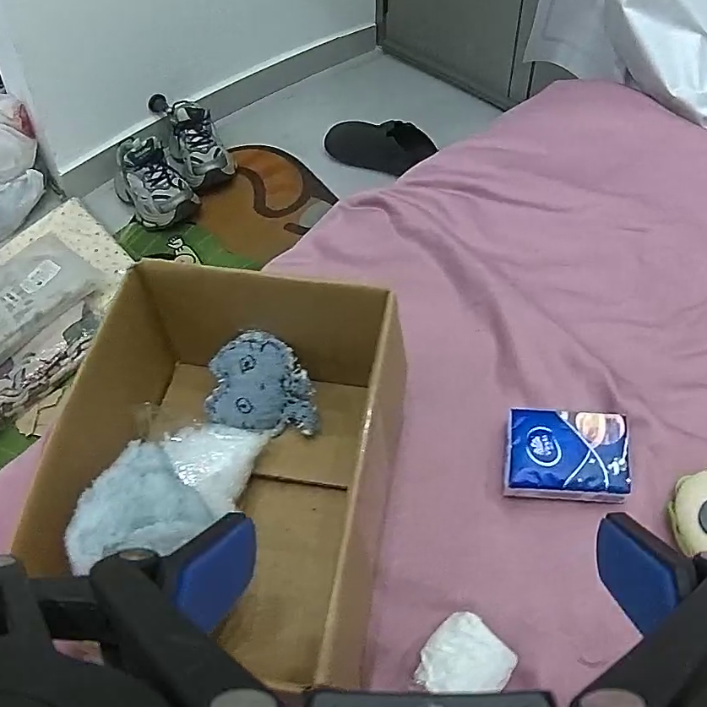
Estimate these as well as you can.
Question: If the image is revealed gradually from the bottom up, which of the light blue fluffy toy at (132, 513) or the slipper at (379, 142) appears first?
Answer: The light blue fluffy toy.

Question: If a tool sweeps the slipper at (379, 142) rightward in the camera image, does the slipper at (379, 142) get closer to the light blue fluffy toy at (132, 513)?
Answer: No.

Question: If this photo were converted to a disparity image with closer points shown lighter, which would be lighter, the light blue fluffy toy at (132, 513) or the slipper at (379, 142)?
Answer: The light blue fluffy toy.

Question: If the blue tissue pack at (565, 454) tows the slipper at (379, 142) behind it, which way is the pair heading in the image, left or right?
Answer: Right.

